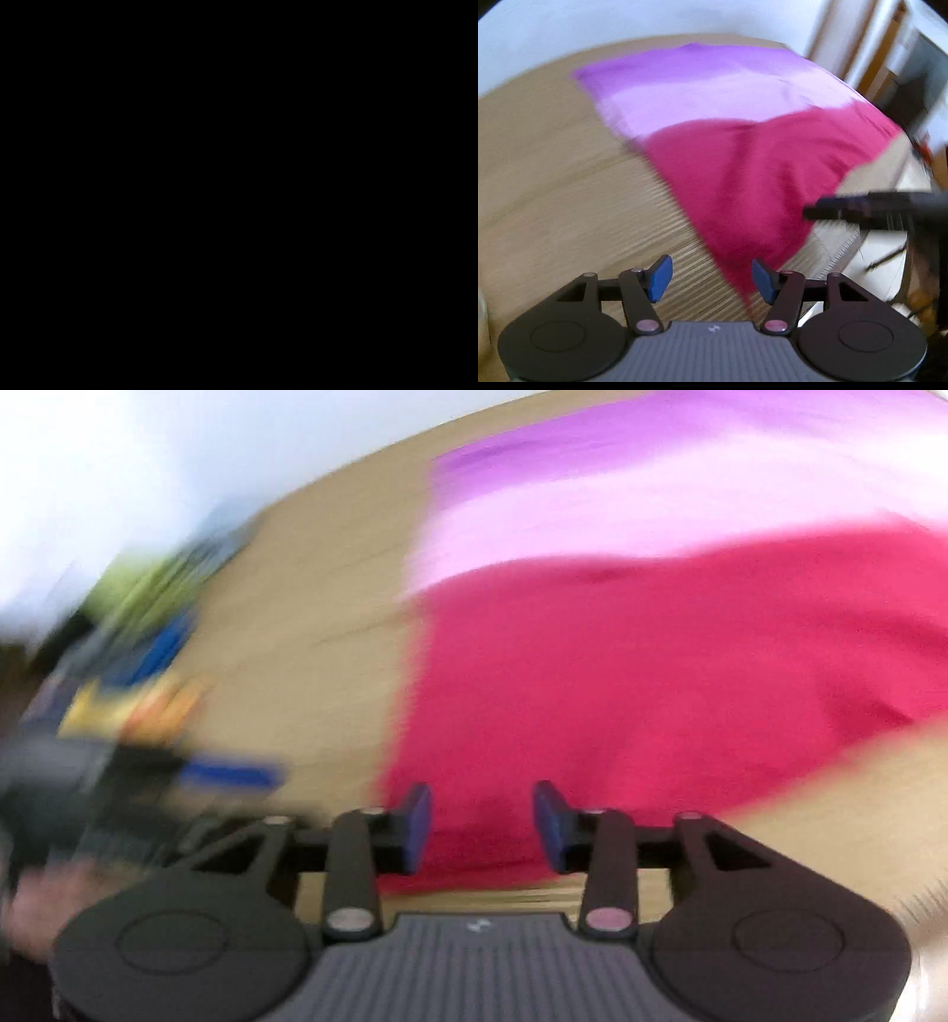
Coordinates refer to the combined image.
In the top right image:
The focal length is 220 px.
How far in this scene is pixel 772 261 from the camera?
8.70 inches

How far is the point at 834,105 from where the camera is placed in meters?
0.491

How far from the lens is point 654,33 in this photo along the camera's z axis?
58.7 cm

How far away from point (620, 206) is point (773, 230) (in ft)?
0.565

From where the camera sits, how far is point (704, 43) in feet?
1.965

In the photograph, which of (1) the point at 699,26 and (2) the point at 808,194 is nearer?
(2) the point at 808,194

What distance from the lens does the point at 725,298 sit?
0.633 ft

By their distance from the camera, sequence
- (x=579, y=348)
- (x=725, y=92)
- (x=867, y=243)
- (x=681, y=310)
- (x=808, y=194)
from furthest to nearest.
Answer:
(x=867, y=243)
(x=725, y=92)
(x=808, y=194)
(x=681, y=310)
(x=579, y=348)

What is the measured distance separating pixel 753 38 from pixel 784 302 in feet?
3.605

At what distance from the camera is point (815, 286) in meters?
0.086

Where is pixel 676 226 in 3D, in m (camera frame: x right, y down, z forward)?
(-0.037, 0.025, 0.226)

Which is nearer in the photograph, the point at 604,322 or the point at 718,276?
the point at 604,322

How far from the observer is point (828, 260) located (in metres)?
0.241

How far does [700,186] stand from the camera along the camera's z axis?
258mm

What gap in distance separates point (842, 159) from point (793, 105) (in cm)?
16.2

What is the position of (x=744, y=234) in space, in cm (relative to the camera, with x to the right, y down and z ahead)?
(3.4, 3.3, 23.0)

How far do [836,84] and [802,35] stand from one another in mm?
609
